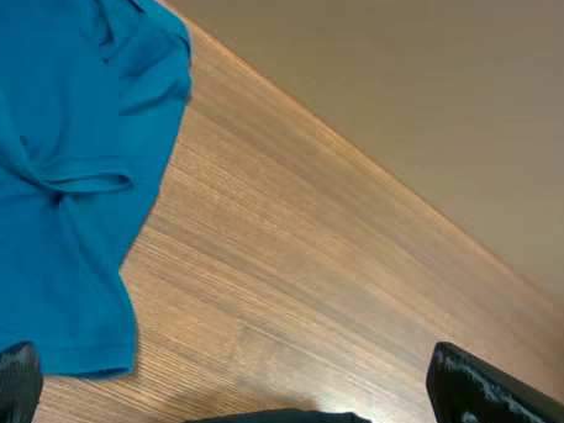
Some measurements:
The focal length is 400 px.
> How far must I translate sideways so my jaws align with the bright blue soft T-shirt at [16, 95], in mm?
left 176
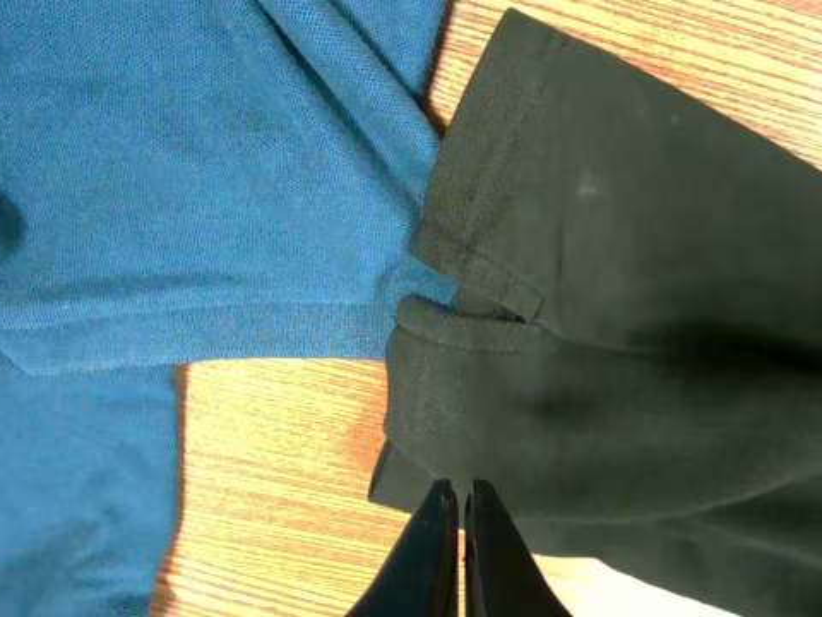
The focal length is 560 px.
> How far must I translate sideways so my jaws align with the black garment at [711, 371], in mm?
right 89
